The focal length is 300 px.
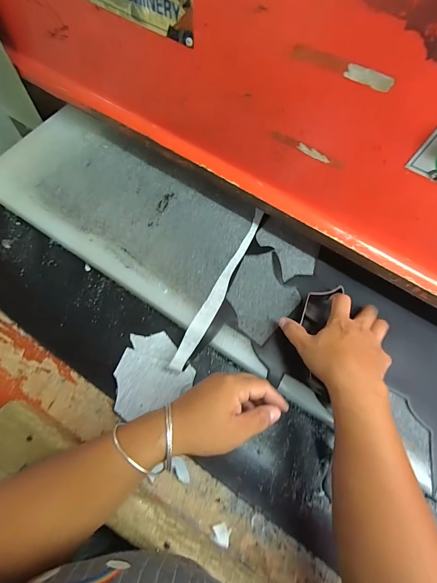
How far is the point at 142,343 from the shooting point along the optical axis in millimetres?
451

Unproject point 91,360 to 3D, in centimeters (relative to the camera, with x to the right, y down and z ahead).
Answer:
(-18.0, 9.7, 42.9)

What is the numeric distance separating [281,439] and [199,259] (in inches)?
11.35

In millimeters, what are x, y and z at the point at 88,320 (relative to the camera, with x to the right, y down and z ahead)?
(-199, 45, 462)

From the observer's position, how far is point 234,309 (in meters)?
0.450

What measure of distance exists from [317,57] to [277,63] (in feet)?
0.136

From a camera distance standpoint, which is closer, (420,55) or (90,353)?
(420,55)

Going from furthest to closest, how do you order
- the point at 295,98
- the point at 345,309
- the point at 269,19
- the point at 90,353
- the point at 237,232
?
the point at 237,232 > the point at 90,353 > the point at 345,309 > the point at 295,98 > the point at 269,19

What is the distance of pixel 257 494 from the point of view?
382 millimetres

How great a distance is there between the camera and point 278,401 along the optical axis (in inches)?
12.84

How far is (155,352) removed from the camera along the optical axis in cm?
44.8

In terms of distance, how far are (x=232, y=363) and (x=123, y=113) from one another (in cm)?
42.1

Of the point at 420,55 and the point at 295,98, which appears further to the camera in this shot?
the point at 295,98

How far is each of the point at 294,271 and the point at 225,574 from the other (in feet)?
1.265

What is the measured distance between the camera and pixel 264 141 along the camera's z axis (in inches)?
15.18

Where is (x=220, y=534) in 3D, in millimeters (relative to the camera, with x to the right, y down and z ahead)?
(2, 288, 359)

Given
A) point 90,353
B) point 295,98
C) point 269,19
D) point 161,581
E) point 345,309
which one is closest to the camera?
point 161,581

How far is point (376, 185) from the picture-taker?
1.161ft

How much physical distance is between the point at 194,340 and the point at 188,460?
15.2 centimetres

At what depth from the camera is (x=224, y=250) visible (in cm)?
48.5

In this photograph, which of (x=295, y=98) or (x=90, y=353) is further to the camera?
(x=90, y=353)

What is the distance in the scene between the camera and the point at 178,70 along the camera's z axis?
381mm

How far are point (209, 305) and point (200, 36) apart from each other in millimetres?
321
